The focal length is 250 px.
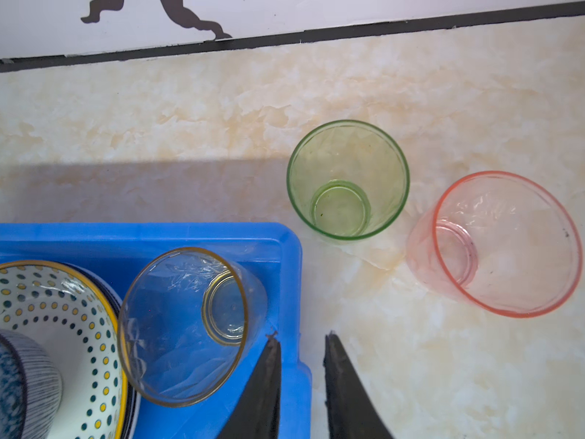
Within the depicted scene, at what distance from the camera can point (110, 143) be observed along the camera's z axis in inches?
12.18

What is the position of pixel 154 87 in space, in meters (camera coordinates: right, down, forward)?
(-0.181, -0.162, 0.322)

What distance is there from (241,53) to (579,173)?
15.66 inches

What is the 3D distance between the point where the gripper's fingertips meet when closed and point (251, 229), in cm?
7.9

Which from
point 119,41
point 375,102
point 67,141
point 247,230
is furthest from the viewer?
point 119,41

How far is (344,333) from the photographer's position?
8.97 inches

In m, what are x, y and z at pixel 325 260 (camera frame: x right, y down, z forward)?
(0.033, 0.037, 0.245)

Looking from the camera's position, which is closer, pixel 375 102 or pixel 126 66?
pixel 375 102

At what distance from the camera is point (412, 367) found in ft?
0.705

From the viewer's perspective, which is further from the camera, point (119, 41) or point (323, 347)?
point (119, 41)

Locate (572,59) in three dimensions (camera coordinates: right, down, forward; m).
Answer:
(0.317, -0.170, 0.259)

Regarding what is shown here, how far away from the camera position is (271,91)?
298 mm

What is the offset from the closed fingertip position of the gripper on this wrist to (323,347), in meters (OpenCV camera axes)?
(0.026, 0.062, 0.131)

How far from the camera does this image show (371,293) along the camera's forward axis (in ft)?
0.763

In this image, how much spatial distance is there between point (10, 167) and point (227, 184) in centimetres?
28.8

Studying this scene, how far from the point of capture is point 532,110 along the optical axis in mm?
252

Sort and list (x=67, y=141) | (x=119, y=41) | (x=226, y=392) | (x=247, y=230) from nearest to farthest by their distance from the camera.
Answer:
(x=247, y=230) < (x=226, y=392) < (x=67, y=141) < (x=119, y=41)

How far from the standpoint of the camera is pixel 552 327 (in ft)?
0.681

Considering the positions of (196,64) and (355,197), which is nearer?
(355,197)

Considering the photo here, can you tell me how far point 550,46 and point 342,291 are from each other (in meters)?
0.357

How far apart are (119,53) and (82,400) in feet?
1.338

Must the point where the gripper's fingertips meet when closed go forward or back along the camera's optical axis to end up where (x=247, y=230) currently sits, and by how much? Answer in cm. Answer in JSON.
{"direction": "forward", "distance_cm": 6.2}

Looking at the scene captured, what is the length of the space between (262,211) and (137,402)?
178mm

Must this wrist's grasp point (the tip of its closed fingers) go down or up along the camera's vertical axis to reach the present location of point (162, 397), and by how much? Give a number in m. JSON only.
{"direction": "down", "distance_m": 0.049}

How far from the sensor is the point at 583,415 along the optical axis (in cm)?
19.2

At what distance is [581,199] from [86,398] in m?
0.472

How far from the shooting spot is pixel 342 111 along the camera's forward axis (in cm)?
28.1
